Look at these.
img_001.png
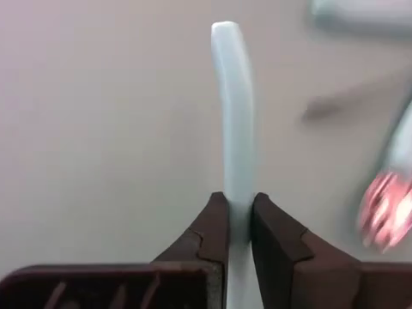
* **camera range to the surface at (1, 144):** 0.168 m.
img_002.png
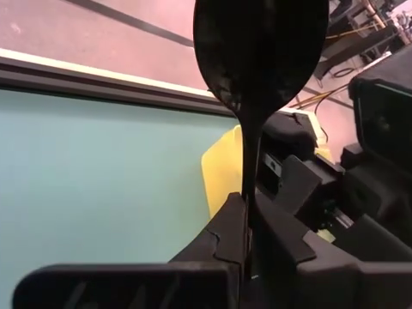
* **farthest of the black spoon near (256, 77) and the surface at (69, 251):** The surface at (69, 251).
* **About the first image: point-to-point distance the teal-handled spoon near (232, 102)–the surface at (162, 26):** 0.129 m.
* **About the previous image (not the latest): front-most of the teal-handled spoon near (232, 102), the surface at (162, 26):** The teal-handled spoon near (232, 102).
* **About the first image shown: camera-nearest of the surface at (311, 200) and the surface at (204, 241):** The surface at (204, 241).
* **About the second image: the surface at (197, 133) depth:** 0.366 m.
